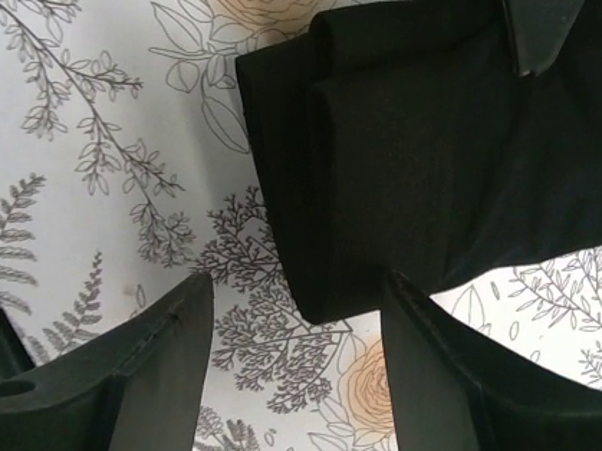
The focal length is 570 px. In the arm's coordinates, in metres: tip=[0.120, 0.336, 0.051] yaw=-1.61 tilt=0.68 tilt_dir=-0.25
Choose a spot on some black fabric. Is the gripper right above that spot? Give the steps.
Black fabric: at (420, 163)
Spot straight below the gripper: (283, 260)
Offset right in the image ≈ 0.030 m
Offset up in the image ≈ 0.033 m
Image right, in the arm's axes = (cos(yaw), sin(yaw)) = (cos(-1.61), sin(-1.61)) = (-0.039, -0.999)
Image up, in the arm's axes = (-sin(yaw), cos(yaw)) = (0.999, -0.039)
Move = offset right × image right + offset up × image up = 0.030 × (-0.039, -0.999) + 0.033 × (0.999, -0.039) = (0.032, -0.031) m
New position = tip + move = (0.120, 0.336) + (0.032, -0.031) = (0.152, 0.305) m
Length of the move = √(0.032² + (-0.031)²) = 0.045 m
Lined up (within 0.02 m)? 0.045 ≥ 0.02, so no
